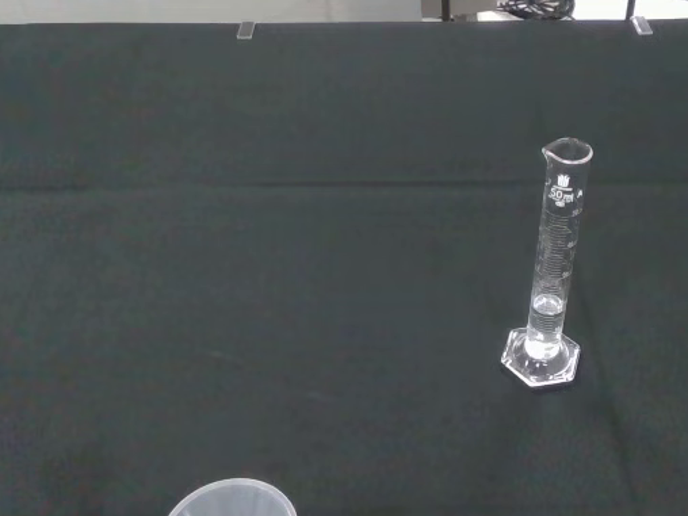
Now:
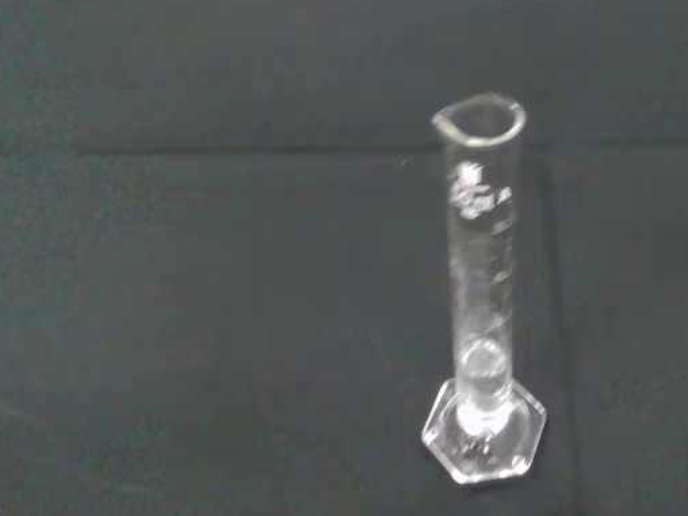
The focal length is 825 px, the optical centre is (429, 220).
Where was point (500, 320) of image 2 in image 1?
[565, 274]
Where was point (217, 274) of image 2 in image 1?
[339, 266]
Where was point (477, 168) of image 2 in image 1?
[568, 177]
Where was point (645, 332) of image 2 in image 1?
[637, 300]
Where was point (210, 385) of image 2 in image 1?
[351, 335]
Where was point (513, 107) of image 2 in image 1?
[587, 145]
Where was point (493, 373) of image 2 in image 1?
[556, 312]
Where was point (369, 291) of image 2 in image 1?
[448, 277]
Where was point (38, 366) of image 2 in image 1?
[227, 325]
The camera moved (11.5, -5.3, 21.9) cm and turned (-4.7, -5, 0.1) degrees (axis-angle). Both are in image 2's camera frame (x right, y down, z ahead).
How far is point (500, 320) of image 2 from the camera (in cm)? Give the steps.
Match in image 1: (565, 274)
Lens distortion: small
Without the rotation = (565, 274) rotated by (4.7, 5, -0.1) degrees = (640, 206)
Shift in x = 640 - 500 = 140 px
Pixels from centre = 640 - 429 = 211 px
Depth = (focal length * move right - pixels from centre * move ahead) / shift = (825 * 11.5 - 211 * 21.9) / 140 = (9487.5 - 4620.9) / 140 = 4866.6 / 140 = 34.8 cm
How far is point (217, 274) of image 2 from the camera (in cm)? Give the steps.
Match in image 1: (339, 266)
Lens distortion: small
Without the rotation = (339, 266) rotated by (4.7, 5, -0.1) degrees = (411, 198)
Shift in x = 411 - 217 = 194 px
Pixels from centre = 411 - 429 = -18 px
Depth = (focal length * move right - pixels from centre * move ahead) / shift = (825 * 11.5 - (-18) * 21.9) / 194 = (9487.5 - (-394.2)) / 194 = 9881.7 / 194 = 50.9 cm
